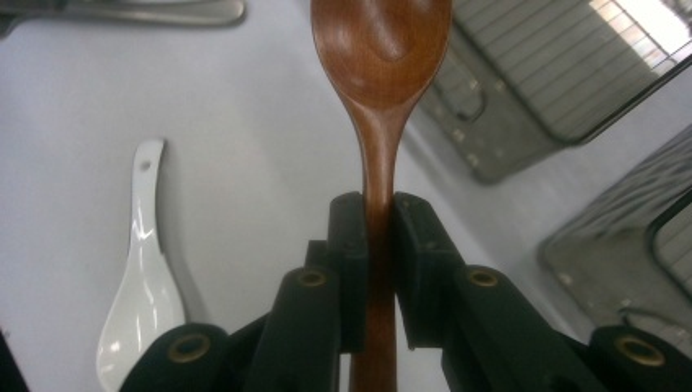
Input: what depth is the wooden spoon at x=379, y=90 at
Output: 79 mm
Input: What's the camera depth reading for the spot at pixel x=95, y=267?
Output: 197 mm
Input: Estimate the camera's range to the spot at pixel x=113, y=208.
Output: 203 mm
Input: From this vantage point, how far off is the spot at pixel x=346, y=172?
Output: 205 mm
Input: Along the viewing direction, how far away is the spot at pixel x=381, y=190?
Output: 87 mm
